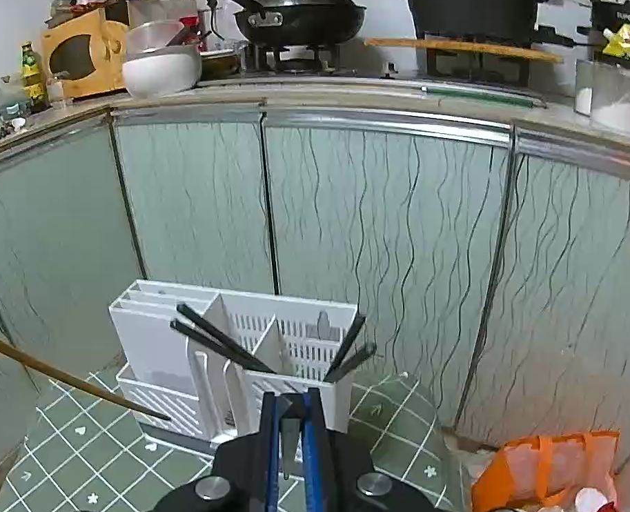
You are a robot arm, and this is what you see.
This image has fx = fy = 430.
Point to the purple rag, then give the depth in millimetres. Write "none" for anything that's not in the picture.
none

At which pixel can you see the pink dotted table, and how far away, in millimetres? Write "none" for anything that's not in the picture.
none

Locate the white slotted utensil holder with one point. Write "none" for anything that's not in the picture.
(290, 346)

